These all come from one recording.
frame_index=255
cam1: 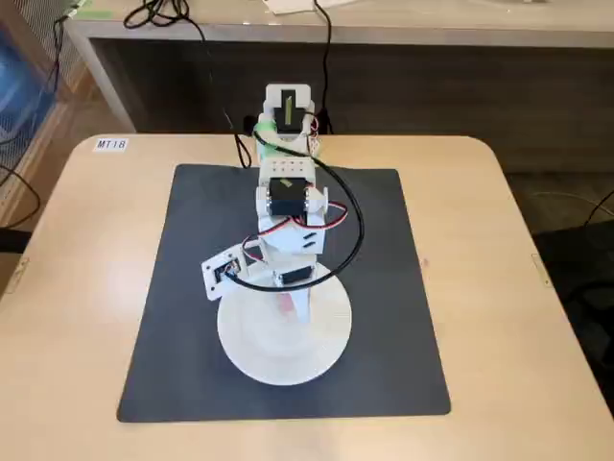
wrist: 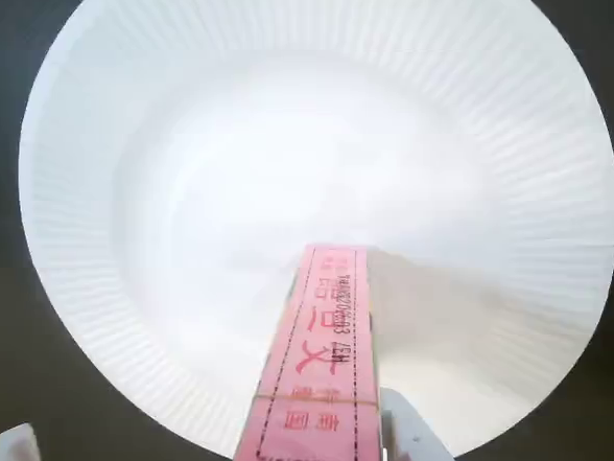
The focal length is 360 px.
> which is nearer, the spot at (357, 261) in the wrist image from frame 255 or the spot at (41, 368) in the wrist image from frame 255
The spot at (357, 261) in the wrist image from frame 255.
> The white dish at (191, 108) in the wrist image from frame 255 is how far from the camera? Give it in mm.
108 mm.
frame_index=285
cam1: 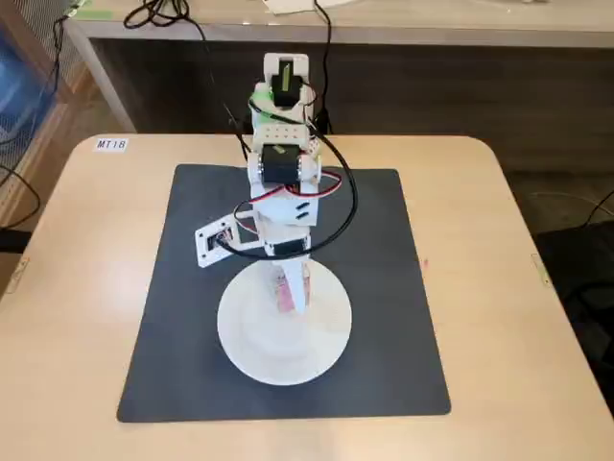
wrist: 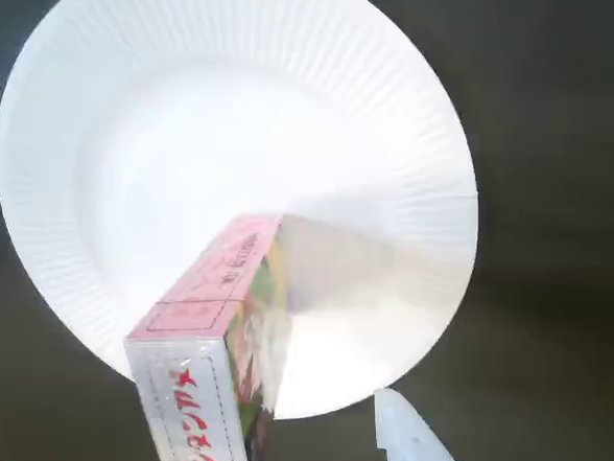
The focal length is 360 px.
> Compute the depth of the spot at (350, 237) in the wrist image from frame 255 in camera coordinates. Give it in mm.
118 mm.
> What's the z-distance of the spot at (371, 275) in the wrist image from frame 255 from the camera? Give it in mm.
121 mm.
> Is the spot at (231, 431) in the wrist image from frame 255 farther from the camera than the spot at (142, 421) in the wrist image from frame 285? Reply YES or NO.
NO.
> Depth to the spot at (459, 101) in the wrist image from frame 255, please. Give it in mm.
103 mm.
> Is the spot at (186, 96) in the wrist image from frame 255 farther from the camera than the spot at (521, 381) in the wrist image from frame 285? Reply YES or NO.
NO.
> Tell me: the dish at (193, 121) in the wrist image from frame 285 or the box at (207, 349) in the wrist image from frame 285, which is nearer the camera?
The box.
